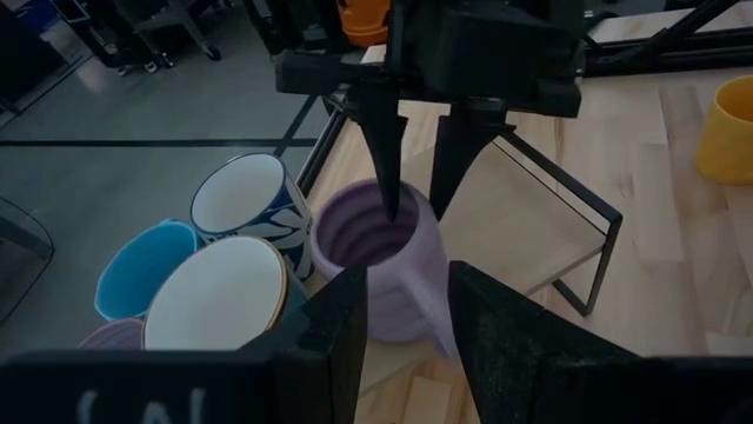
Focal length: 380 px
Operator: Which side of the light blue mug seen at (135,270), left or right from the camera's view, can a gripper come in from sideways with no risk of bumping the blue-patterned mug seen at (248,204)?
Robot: left
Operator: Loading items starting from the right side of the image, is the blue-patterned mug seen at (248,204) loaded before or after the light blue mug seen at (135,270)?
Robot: before
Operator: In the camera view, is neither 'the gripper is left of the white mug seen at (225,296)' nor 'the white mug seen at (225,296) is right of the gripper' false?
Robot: no
